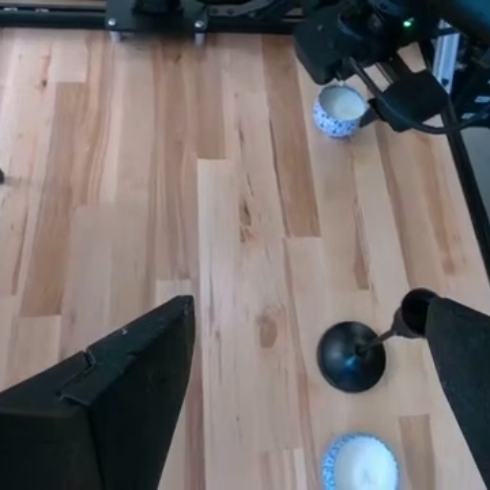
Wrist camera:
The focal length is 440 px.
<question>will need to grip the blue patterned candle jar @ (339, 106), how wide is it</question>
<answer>About 5.7 centimeters.</answer>
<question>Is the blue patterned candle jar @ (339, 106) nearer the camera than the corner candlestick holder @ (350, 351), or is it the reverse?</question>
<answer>Should be the corner candlestick holder.</answer>
